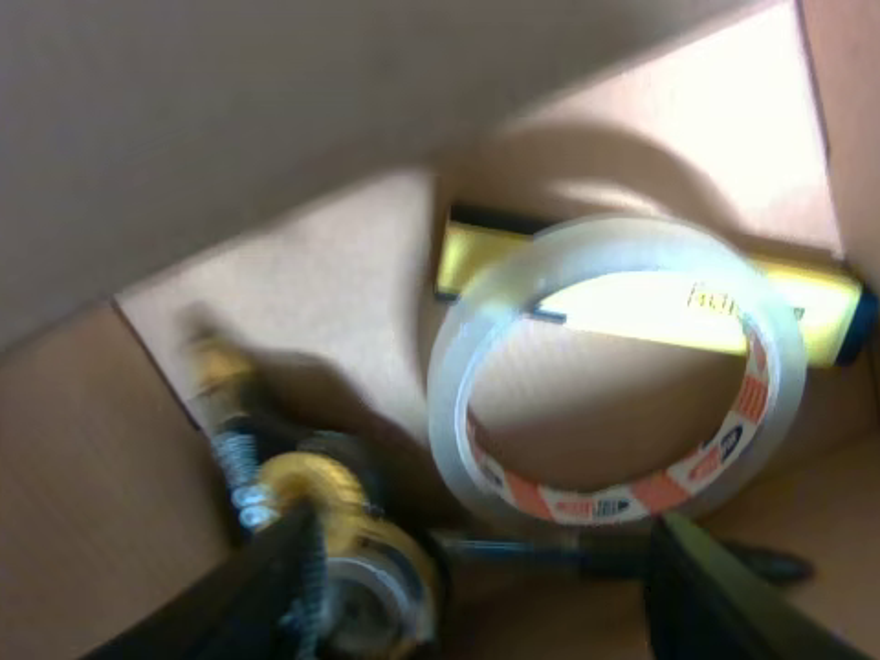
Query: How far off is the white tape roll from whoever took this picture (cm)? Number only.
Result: 12.4
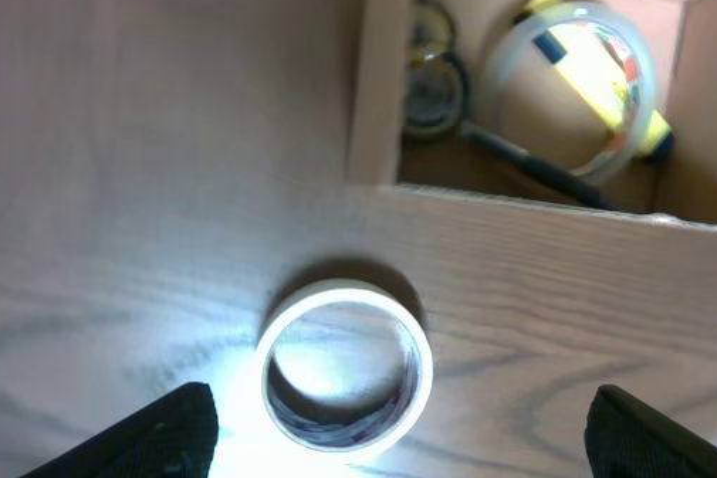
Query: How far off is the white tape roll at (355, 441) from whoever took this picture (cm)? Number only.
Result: 24.0
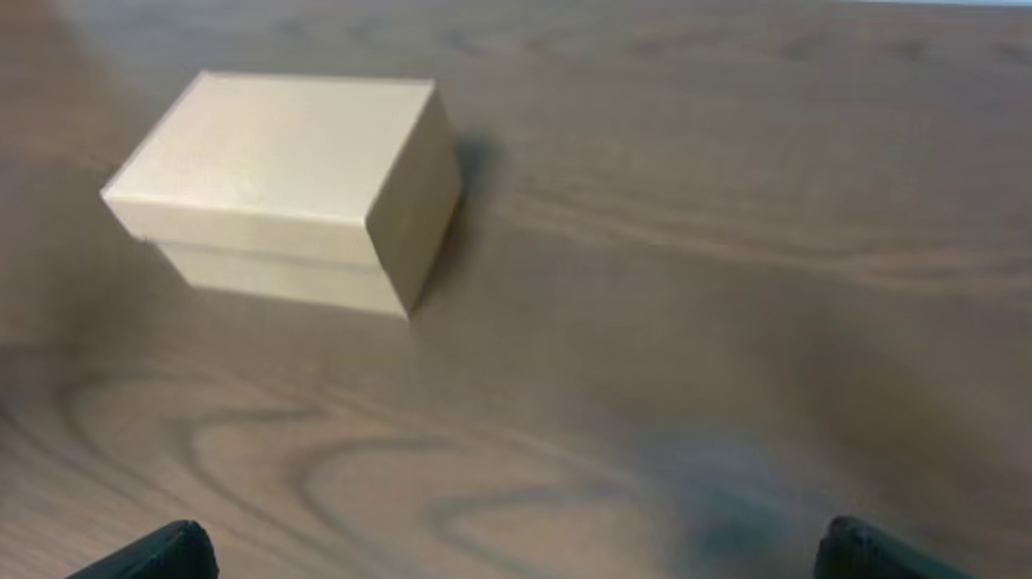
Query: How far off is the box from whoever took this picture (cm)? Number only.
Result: 38.3
